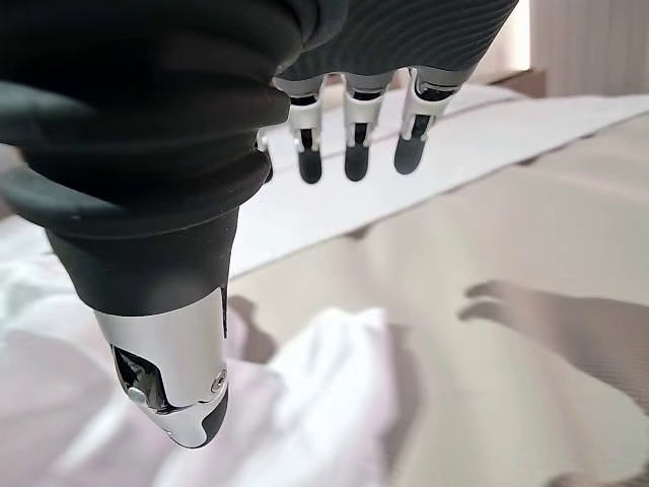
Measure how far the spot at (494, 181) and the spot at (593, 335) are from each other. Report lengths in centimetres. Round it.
Estimated: 31 centimetres.

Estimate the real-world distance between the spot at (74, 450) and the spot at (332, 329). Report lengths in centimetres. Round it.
Straight line: 18 centimetres.

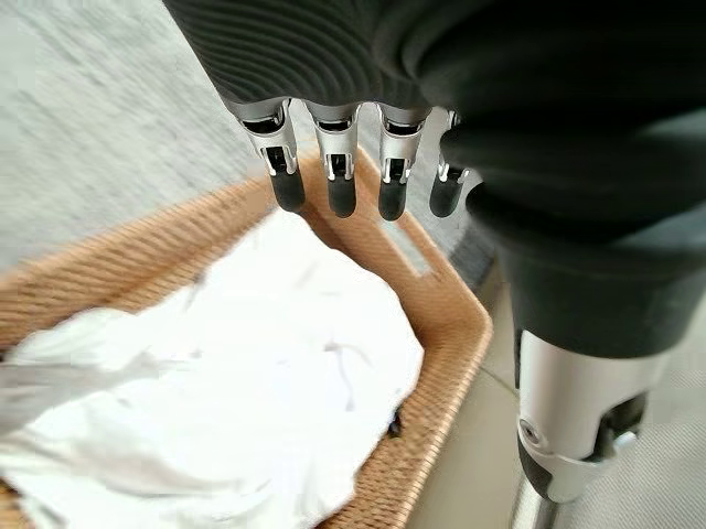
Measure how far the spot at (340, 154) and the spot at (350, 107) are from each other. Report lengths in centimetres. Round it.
Estimated: 4 centimetres.

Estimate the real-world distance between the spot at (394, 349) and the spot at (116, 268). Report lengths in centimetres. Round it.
Straight line: 25 centimetres.

